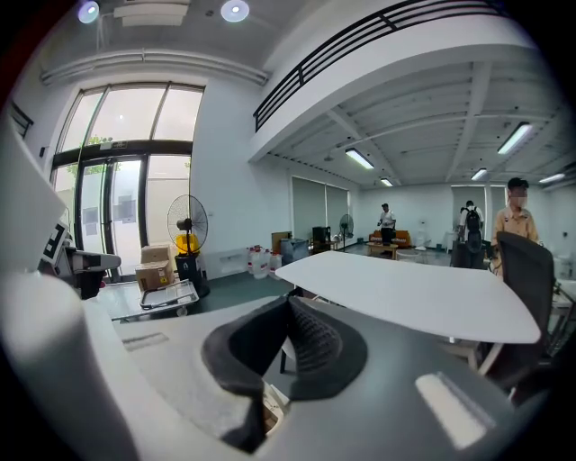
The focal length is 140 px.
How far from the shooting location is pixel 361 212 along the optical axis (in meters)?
6.059

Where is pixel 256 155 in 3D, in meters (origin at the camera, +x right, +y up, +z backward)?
(-0.651, 1.540, -2.553)

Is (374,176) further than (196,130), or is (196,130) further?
(374,176)

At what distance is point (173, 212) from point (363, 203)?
22.746ft

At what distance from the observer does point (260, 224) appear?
120.89 inches

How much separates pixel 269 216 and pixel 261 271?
1368mm

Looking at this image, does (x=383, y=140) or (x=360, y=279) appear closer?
(x=360, y=279)

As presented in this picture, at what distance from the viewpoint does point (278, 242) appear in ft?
11.115

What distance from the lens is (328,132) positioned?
215.6cm

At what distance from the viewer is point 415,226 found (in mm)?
4188

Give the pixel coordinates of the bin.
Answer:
[271,406]

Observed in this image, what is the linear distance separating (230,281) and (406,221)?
6304mm

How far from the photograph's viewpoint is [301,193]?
157.39 inches

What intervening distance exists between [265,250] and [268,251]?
58 millimetres

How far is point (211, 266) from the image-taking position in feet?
7.564

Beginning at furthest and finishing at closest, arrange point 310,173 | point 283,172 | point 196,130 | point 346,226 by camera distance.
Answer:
point 346,226 > point 310,173 > point 283,172 > point 196,130

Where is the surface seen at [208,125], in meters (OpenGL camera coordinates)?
(-1.684, 2.197, -2.189)

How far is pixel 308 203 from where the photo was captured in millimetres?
4182
